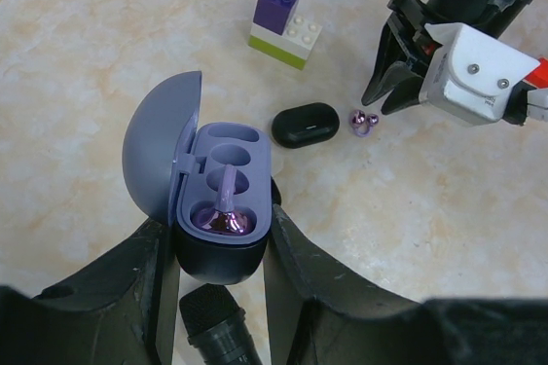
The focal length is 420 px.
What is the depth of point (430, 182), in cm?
41.0
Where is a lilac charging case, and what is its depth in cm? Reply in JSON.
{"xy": [177, 156], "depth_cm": 12.6}
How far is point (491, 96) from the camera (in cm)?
23.6
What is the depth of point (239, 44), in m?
0.450
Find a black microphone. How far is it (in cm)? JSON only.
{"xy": [220, 338], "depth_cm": 31.3}
